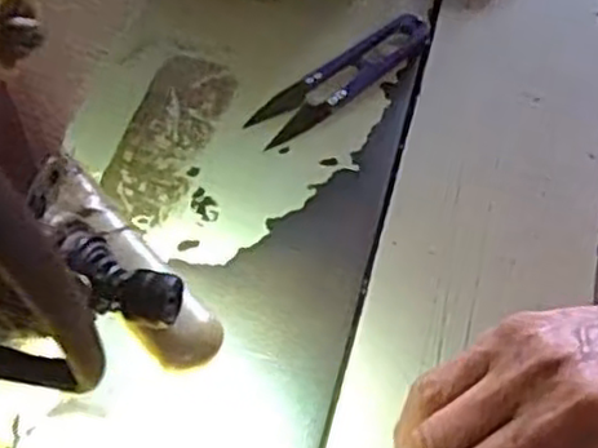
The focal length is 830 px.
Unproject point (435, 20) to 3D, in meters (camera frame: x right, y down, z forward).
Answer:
(0.068, -0.102, 0.406)

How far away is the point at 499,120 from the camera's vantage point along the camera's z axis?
374 millimetres

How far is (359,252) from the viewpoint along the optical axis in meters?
0.343

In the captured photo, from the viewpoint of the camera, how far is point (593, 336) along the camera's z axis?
250mm

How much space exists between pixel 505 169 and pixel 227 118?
129 mm

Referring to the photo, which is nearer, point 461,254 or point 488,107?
point 461,254

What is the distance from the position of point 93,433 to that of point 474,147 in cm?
19.1

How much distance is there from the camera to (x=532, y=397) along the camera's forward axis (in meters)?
0.239

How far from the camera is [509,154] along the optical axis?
14.30 inches

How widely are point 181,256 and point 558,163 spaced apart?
0.548ft

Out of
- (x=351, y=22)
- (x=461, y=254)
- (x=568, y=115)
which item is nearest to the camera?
(x=461, y=254)

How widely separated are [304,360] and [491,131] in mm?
136

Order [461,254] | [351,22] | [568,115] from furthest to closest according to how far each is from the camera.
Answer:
1. [351,22]
2. [568,115]
3. [461,254]

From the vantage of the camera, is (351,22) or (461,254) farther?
(351,22)

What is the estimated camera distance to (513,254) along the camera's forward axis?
0.336m

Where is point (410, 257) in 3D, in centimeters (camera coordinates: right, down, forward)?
(4.6, 1.4, 33.9)

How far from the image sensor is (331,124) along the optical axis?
37.8 centimetres

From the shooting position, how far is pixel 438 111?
1.237 ft

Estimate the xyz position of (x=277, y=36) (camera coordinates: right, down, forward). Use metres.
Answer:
(-0.010, -0.093, 0.420)

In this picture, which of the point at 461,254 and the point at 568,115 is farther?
the point at 568,115

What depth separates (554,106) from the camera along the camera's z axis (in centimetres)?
37.6

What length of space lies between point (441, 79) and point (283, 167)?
0.087 m
